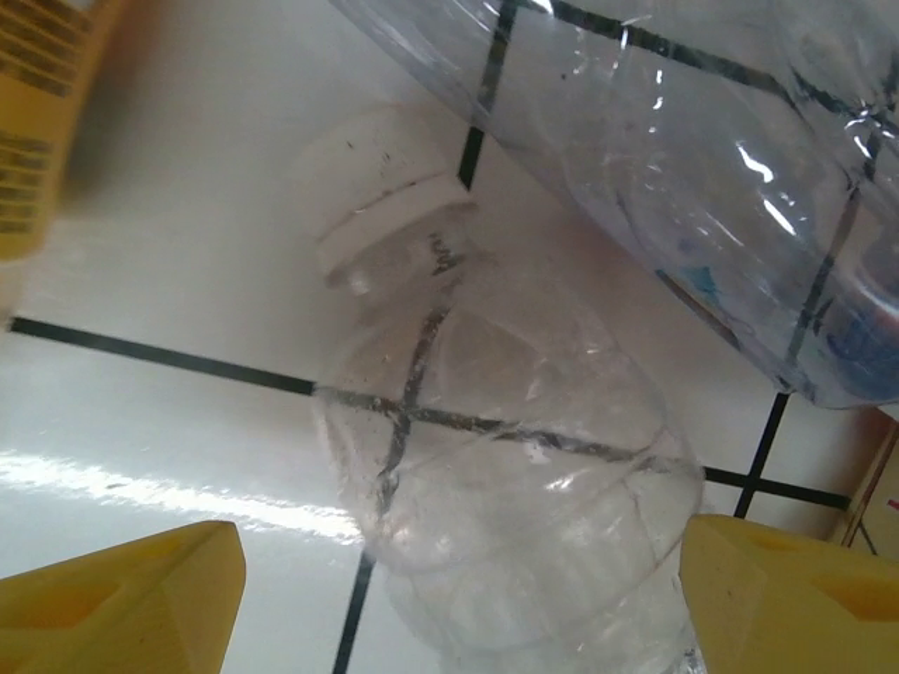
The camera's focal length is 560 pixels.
Q: If the bottle @ (523, 485) is nudged a bit to the right in the camera view, does the horizontal gap between it and the white cap @ (379, 174) shrink?
A: no
Q: Is it wrong to say the white cap @ (379, 174) isn't to the right of the bottle @ (523, 485)?
A: no
